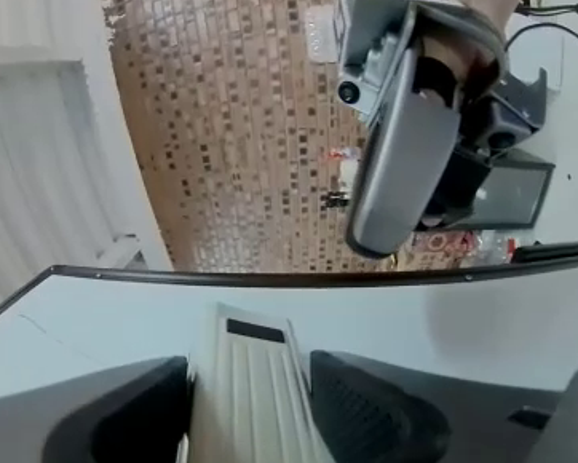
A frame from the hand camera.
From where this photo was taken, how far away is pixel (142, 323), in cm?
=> 17.8 centimeters
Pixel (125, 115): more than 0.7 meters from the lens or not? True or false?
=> true
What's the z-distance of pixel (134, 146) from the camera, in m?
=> 1.465 meters
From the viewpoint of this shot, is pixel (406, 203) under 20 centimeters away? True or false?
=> true
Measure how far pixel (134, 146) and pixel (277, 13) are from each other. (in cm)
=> 128.4 centimeters
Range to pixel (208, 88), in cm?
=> 127.9 centimeters
